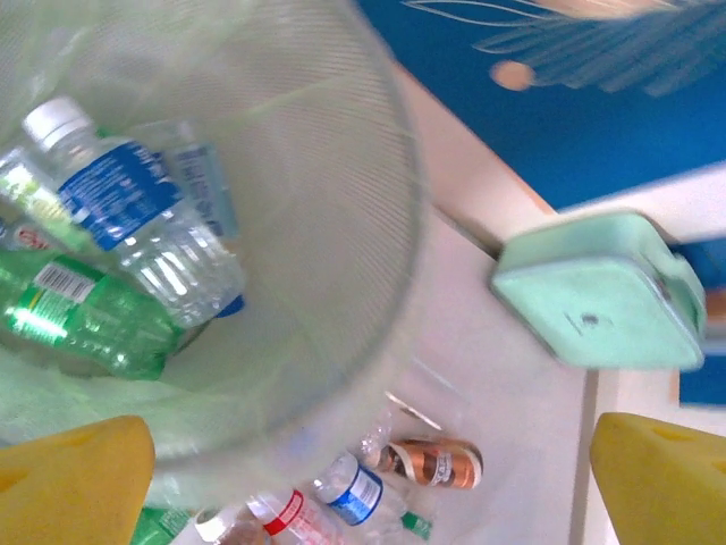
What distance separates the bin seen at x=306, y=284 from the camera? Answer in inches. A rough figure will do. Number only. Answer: 12
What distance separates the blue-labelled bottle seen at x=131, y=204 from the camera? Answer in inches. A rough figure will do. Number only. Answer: 11
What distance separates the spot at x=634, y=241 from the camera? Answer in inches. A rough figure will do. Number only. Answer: 22
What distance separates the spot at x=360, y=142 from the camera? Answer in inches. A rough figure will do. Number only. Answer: 11
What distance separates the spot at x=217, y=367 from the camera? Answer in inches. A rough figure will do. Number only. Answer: 13
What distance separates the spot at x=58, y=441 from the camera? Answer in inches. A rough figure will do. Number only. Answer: 3
